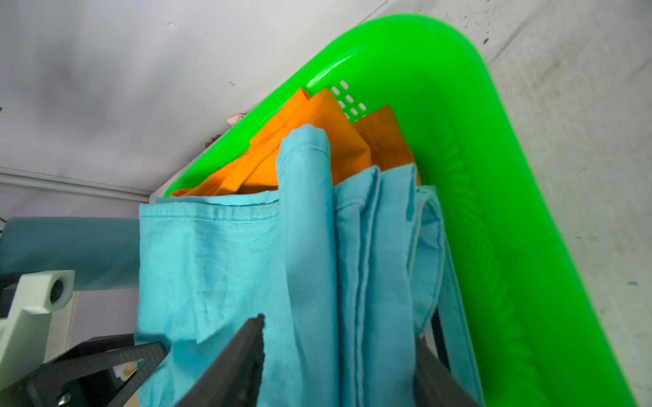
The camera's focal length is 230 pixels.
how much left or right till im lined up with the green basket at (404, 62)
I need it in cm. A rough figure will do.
right by 5 cm
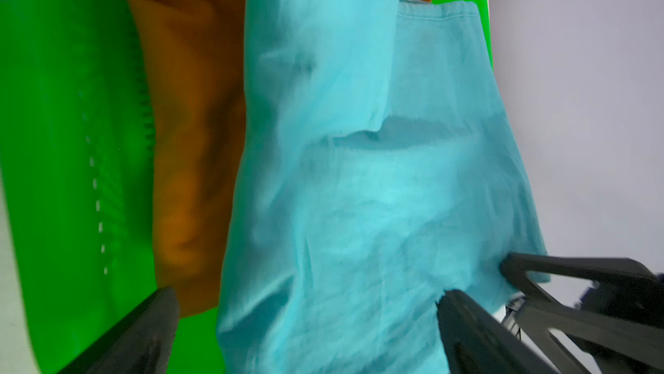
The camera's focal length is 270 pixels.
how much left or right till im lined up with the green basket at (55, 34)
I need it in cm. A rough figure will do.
left by 8 cm
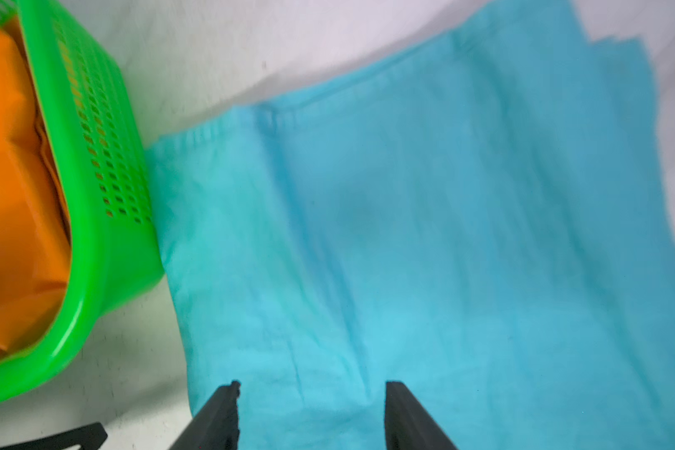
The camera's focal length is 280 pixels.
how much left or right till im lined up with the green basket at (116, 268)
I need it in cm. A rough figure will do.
left by 11 cm
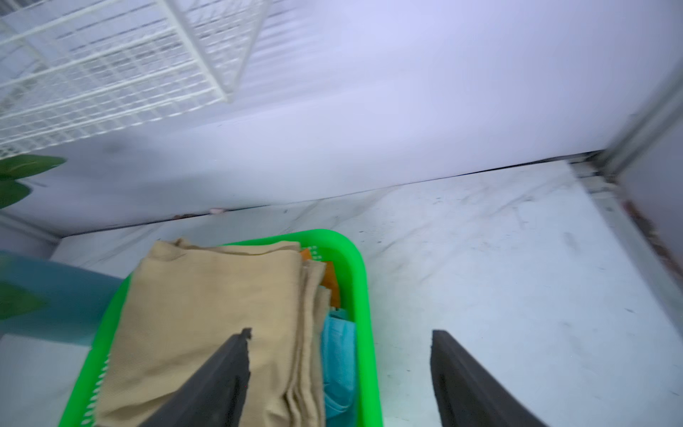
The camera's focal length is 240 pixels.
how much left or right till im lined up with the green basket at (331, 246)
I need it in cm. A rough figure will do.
left by 1 cm
